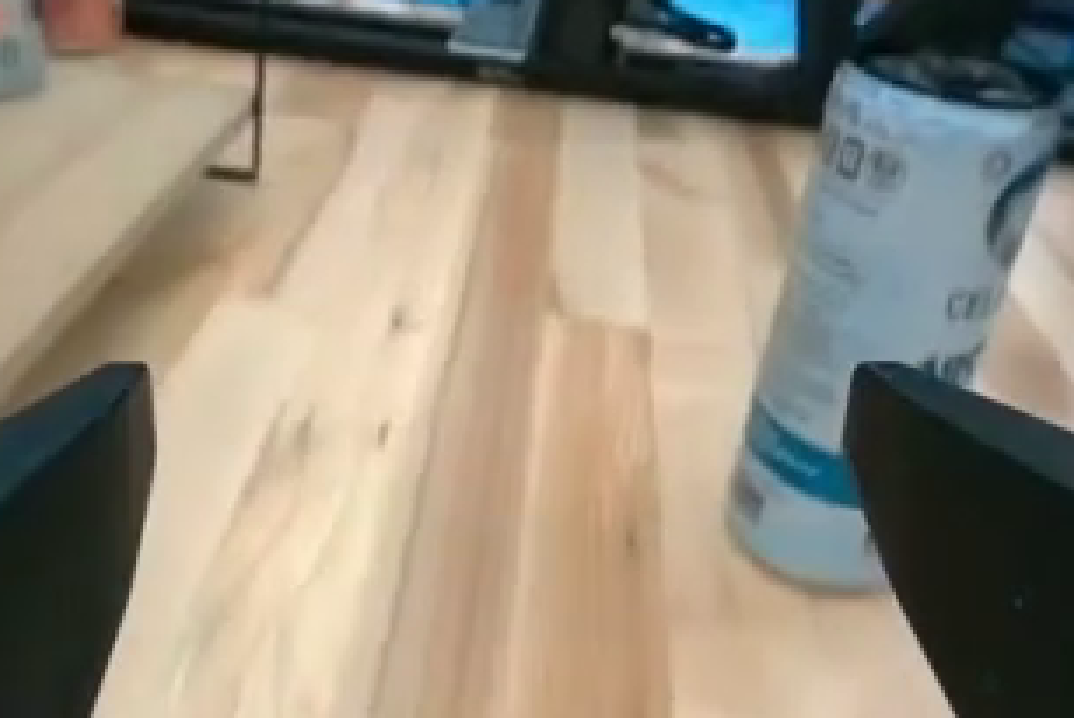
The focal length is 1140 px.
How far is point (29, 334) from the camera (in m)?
0.348
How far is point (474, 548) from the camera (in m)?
0.345
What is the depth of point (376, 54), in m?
0.774
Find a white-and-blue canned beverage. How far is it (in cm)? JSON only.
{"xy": [935, 141], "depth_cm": 27.7}
